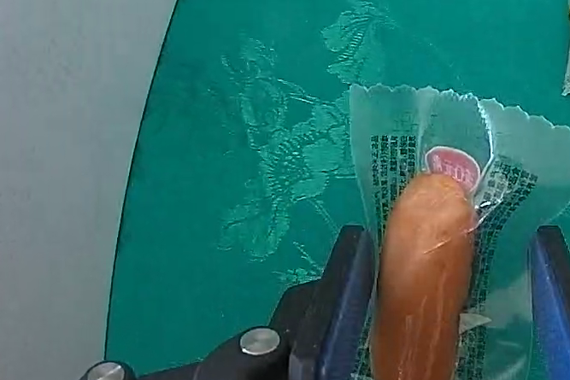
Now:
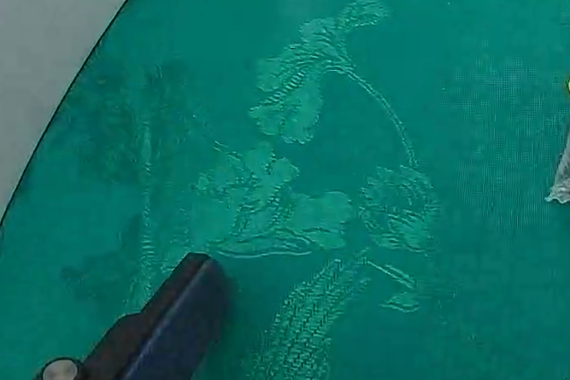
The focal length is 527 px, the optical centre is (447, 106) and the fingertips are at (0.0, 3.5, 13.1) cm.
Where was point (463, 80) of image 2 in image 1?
[485, 21]
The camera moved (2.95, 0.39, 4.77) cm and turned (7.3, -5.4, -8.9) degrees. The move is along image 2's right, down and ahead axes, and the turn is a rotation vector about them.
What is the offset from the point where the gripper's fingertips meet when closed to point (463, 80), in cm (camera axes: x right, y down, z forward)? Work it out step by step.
Match in image 1: (485, 21)
Lens distortion: small
Without the rotation = (485, 21) rotated by (-7.3, 5.4, 8.9) degrees = (542, 99)
Shift in x = 542 - 463 = 79 px
Pixels from centre = 542 - 447 = 95 px
Depth = (focal length * move right - pixels from centre * move ahead) / shift = (527 * 2.95 - 95 * 4.77) / 79 = (1554.65 - 453.15) / 79 = 1101.5 / 79 = 13.9 cm
Right of the camera = (x - centre x) * depth / focal length = (463 - 447) * 13.9 / 527 = 0.4 cm
Down from the camera = (y - centre y) * depth / focal length = (80 - 106) * 13.9 / 527 = -0.7 cm
From the fingertips = (right, down, depth) - fingertips = (0.4, -0.7, 13.9) - (0.0, 3.5, 13.1) = (0.4, -4.2, 0.8) cm
Between the fingers? no
